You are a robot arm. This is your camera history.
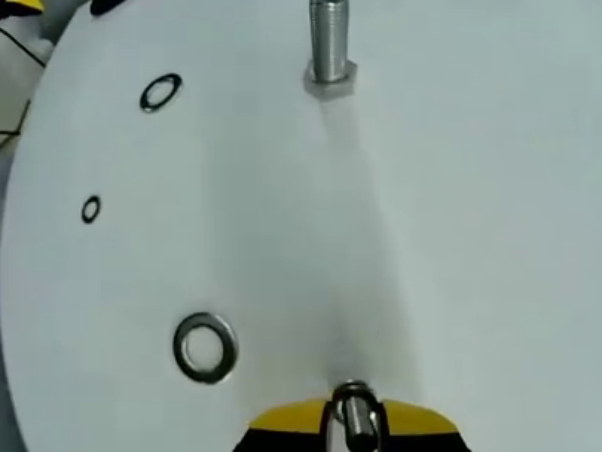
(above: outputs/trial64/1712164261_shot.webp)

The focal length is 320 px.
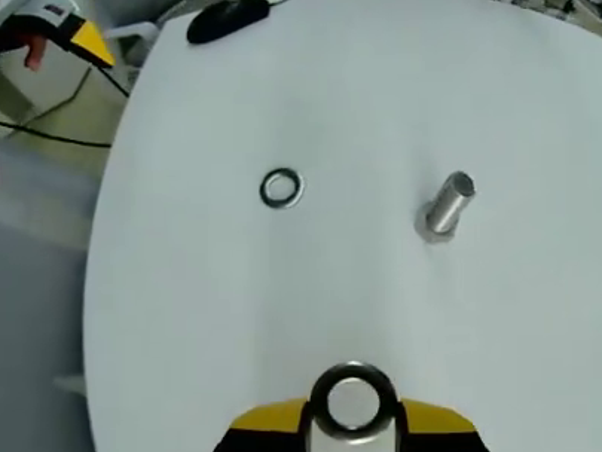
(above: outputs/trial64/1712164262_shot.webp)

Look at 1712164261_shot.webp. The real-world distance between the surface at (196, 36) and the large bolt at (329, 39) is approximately 14.1 centimetres.
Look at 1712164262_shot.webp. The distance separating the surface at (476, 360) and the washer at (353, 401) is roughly 9.2 centimetres.
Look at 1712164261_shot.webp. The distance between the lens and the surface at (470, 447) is 11.3 centimetres.
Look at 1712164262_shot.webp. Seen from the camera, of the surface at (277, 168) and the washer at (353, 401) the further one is the surface at (277, 168).
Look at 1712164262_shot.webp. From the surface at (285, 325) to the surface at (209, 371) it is 6.7 centimetres.
